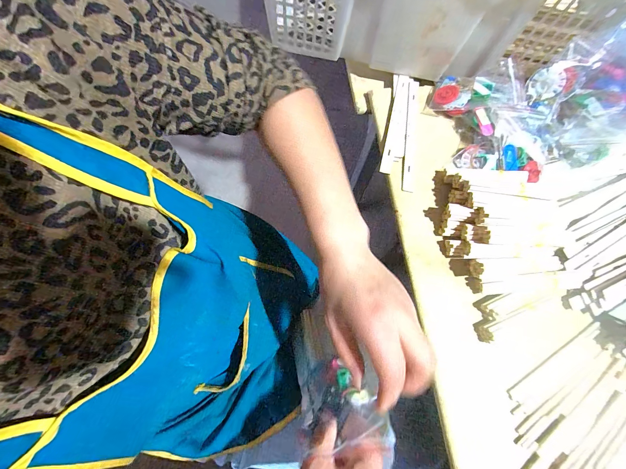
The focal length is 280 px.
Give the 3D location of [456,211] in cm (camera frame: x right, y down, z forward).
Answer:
(18.0, -2.9, 35.1)

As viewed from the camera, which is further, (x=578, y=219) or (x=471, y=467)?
(x=578, y=219)

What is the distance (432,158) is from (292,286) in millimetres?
287

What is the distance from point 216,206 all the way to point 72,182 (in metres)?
0.299

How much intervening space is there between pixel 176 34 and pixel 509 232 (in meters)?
0.384

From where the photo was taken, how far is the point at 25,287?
0.145 meters

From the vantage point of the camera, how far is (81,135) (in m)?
0.171

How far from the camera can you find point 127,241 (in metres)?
0.218

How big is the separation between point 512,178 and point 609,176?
0.177 metres

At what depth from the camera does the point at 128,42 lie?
181 millimetres

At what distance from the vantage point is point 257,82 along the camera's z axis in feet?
0.869

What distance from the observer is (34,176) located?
0.510 feet

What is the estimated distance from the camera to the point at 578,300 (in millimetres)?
341

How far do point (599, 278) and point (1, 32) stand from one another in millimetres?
568

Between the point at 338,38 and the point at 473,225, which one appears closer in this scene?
the point at 473,225

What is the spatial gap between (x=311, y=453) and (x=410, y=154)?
38.0 cm

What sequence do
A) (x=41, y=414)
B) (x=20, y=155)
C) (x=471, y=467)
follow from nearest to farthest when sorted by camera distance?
(x=20, y=155) < (x=41, y=414) < (x=471, y=467)

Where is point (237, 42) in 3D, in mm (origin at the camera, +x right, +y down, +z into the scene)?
(-66, -170, 247)

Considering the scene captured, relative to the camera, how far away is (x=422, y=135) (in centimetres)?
42.1

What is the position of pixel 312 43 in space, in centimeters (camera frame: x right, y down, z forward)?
(-0.1, -29.1, 42.6)

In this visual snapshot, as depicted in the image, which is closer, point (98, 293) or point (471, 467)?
point (98, 293)

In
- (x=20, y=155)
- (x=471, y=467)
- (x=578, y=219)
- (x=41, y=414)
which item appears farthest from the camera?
(x=578, y=219)

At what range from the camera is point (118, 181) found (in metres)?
0.200
